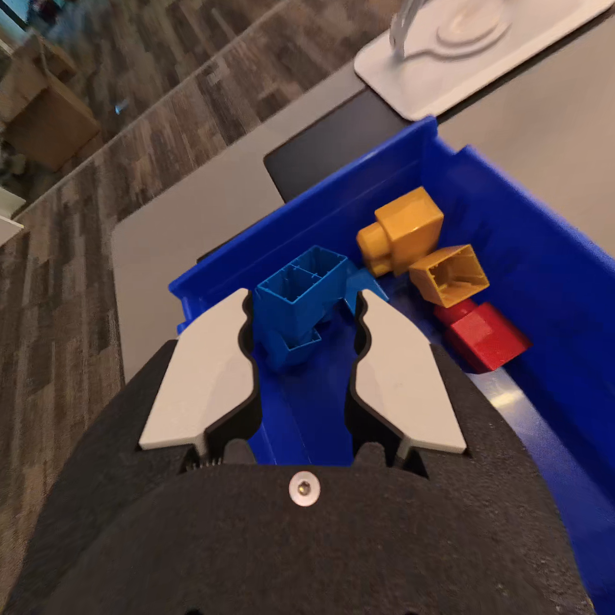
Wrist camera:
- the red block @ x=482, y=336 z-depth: 17.6 centimetres
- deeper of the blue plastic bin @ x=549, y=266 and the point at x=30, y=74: the point at x=30, y=74
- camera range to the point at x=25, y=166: 260.2 centimetres
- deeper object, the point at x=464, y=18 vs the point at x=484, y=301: the point at x=464, y=18
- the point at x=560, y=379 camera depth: 16.2 centimetres
